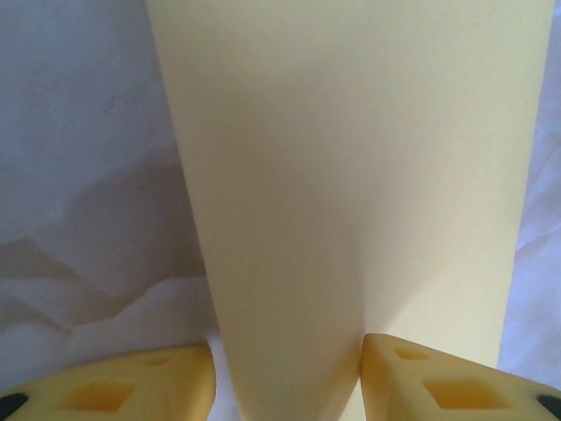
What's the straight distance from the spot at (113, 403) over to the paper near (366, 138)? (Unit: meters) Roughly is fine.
0.07 m.
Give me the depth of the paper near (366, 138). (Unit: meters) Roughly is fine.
0.08 m.
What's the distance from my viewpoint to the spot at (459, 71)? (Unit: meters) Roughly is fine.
0.09 m.
